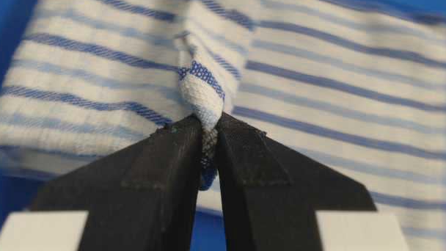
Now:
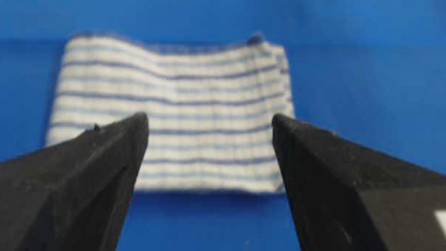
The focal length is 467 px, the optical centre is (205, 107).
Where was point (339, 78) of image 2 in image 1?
out of view
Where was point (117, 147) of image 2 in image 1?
on the gripper
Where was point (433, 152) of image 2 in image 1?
out of view
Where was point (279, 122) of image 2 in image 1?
on the gripper
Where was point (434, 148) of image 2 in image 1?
out of view
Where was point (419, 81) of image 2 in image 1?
out of view
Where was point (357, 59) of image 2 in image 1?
out of view
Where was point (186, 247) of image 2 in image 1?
out of view
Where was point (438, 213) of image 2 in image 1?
on the gripper
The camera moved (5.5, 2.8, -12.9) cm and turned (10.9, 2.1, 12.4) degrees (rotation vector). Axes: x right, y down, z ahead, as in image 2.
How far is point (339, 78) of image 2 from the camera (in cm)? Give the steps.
Same point in image 1: out of view, so can't triangulate
Depth by eye ≈ 39.4 cm
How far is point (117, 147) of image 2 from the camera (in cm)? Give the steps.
Same point in image 1: it moves with the camera, so can't triangulate
Depth by eye ≈ 12.8 cm
